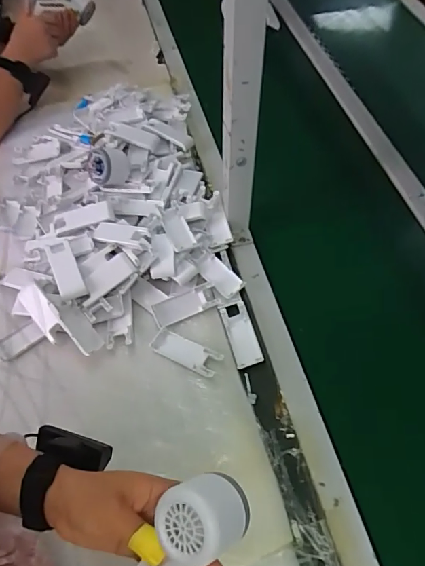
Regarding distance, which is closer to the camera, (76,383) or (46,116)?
(76,383)

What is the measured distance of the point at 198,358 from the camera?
596mm

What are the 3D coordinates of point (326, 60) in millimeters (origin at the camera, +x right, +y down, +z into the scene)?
(282, -542, 1128)

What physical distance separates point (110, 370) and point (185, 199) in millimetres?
334

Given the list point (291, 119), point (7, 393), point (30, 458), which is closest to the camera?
point (30, 458)

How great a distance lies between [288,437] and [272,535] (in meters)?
0.122

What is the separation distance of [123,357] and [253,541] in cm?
29.8

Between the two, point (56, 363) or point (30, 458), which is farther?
point (56, 363)

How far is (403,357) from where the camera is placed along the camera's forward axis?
2.448 feet

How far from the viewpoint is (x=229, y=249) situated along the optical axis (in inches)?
28.34

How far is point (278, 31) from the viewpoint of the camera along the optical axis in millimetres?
1171

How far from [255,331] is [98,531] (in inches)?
14.57

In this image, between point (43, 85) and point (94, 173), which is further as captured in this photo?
point (43, 85)

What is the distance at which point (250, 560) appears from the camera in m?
0.447

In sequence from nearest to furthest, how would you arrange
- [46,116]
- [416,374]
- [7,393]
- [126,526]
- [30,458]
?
1. [126,526]
2. [30,458]
3. [7,393]
4. [416,374]
5. [46,116]

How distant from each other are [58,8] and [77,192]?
0.484 metres

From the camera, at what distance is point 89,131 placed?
2.811 feet

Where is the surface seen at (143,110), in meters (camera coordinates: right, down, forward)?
(-0.143, -0.345, 0.906)

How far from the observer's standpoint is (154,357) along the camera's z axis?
0.600 m

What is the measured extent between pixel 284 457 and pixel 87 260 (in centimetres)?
40.7

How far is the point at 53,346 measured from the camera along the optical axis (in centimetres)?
61.3

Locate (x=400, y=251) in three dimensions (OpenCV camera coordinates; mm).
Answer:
(347, -52, 803)

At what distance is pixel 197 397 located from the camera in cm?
56.7
